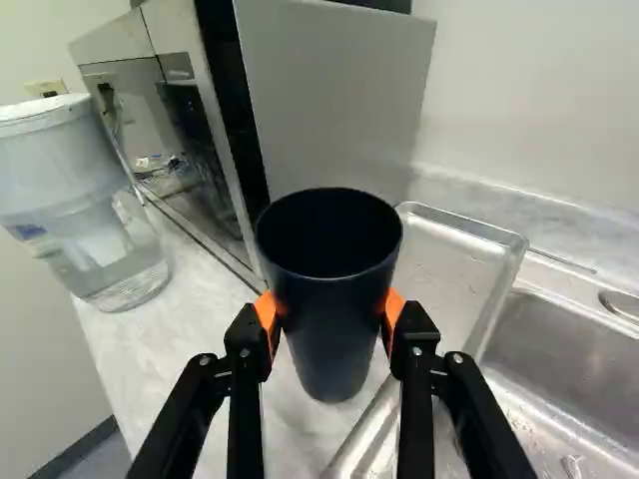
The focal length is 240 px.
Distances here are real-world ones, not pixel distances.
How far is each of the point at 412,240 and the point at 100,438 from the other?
54.55 inches

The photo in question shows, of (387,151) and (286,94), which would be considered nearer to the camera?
(286,94)

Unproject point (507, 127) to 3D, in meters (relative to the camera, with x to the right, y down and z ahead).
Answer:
(0.305, -0.211, 0.396)

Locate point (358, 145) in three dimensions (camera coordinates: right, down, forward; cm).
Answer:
(4.2, -14.4, 32.1)

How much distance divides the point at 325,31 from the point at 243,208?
178mm

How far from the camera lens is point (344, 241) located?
0.574 ft

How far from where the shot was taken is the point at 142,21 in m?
0.185

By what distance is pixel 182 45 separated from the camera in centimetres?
16.4

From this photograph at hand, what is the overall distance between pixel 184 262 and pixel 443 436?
1.469ft

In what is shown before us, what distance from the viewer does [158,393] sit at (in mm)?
263

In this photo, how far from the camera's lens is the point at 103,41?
0.885 feet

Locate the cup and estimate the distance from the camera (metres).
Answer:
(333, 323), 0.125 metres

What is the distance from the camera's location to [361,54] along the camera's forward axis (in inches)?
10.12

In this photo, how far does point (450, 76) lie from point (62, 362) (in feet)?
4.323

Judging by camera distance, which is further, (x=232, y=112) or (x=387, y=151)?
(x=387, y=151)

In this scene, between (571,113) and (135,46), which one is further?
(571,113)

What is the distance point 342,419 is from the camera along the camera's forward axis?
239 millimetres

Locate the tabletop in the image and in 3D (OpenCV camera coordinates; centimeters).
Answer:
[205, 333], at (-16.3, 11.0, 31.6)

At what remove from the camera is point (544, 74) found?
0.337 meters

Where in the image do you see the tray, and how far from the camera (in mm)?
(452,260), 402 mm
